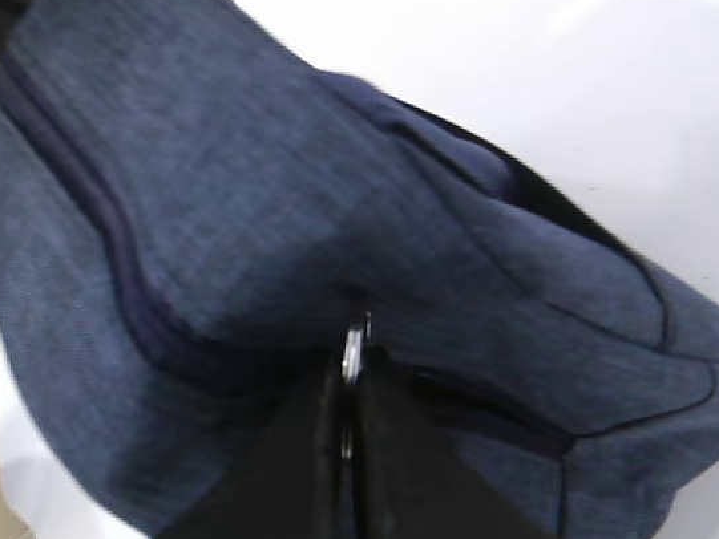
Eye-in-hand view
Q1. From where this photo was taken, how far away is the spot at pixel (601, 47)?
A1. Roughly 346mm.

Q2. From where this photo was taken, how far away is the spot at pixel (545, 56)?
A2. Roughly 364mm.

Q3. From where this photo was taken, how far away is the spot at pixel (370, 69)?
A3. Roughly 432mm.

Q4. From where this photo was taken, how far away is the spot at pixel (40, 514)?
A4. Roughly 395mm.

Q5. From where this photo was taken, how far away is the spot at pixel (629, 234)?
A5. Roughly 290mm.

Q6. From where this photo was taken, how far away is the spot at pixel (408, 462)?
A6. Roughly 80mm.

